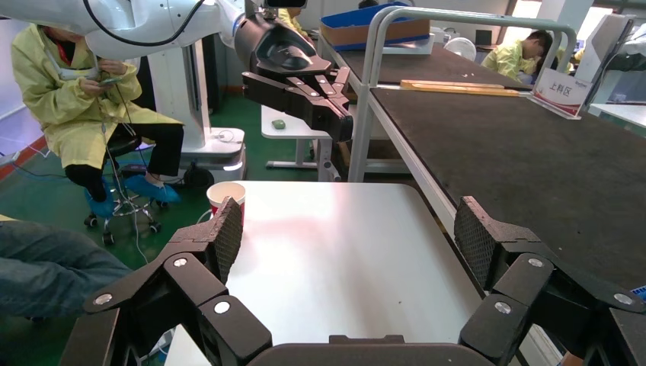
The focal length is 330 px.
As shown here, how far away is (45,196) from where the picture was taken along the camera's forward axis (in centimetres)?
203.6

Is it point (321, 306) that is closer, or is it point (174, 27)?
point (174, 27)

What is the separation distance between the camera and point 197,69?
195.2cm

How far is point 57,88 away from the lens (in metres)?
1.393

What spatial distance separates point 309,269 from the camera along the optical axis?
695mm

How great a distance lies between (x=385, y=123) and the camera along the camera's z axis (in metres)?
0.892

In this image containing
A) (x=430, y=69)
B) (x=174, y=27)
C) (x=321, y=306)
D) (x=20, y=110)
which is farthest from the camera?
(x=20, y=110)

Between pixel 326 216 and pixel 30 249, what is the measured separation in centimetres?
108.3

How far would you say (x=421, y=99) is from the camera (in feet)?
3.293

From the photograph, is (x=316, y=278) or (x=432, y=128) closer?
(x=316, y=278)

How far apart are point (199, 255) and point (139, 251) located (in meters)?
1.875

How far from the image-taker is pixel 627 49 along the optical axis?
2.525 m

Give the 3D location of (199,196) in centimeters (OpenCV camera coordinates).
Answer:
(-80.7, 6.4, 213.4)

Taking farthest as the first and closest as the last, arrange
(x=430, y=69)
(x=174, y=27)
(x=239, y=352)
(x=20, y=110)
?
(x=20, y=110)
(x=430, y=69)
(x=174, y=27)
(x=239, y=352)

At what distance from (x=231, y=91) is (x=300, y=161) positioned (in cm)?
176.1

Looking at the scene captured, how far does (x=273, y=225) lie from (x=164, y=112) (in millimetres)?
1531

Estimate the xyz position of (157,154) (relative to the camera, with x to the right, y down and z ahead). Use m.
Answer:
(-0.893, -0.169, 1.757)

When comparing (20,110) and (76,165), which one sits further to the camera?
(20,110)

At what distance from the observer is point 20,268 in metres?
1.083

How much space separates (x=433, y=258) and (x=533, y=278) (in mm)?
683

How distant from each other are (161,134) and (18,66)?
58.9 centimetres

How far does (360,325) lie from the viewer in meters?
0.591

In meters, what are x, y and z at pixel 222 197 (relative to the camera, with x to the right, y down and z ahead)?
(-0.217, 0.023, 0.698)
